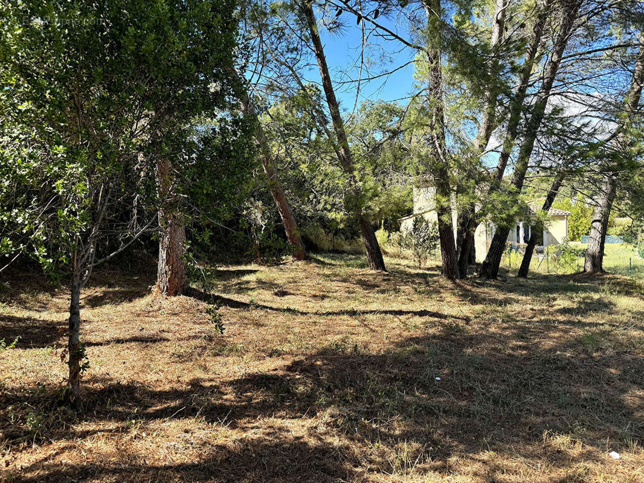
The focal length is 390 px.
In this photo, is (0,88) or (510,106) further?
(510,106)

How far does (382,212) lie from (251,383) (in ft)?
18.4

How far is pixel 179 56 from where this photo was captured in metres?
3.11

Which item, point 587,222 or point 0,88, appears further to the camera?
point 587,222

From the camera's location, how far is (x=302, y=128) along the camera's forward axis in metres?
8.01

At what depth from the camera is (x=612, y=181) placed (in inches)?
281

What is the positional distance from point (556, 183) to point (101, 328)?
9899 mm

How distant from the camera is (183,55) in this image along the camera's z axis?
10.2ft

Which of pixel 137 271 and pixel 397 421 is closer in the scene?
pixel 397 421

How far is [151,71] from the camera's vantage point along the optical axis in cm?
304

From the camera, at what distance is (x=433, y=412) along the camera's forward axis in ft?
12.8

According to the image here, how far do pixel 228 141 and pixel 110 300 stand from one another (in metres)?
6.02

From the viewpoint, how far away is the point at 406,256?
16250 millimetres

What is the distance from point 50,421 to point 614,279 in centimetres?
1334

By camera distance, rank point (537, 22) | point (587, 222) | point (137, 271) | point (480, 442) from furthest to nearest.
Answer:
point (587, 222) > point (137, 271) > point (537, 22) > point (480, 442)

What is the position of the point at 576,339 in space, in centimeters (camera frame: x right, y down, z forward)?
(393, 151, 601)

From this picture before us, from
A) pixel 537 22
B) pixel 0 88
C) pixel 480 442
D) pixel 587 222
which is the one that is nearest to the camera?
pixel 0 88

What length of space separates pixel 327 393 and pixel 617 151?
21.7 feet

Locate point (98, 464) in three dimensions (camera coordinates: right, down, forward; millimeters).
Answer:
(-1656, 1656, 2891)

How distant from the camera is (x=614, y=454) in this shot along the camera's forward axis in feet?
10.5

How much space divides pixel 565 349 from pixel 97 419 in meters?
5.86

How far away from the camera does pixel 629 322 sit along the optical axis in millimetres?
6957

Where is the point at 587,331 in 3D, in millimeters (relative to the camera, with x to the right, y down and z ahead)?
(4375, 1488, 6422)
